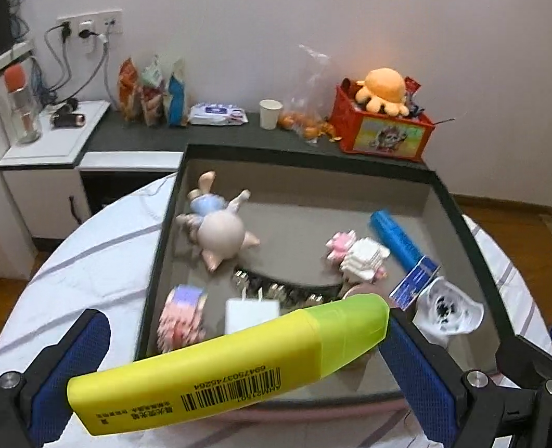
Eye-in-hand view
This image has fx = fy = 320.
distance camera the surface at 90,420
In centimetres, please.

Roughly 6.8 cm from the viewpoint.

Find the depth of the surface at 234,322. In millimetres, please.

I'd estimate 215 mm.

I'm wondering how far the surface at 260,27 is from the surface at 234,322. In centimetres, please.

They're about 100.6 cm apart.

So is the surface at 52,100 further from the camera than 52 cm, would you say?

Yes

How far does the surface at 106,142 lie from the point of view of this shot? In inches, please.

Around 35.4 in.

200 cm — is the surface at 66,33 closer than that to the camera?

Yes

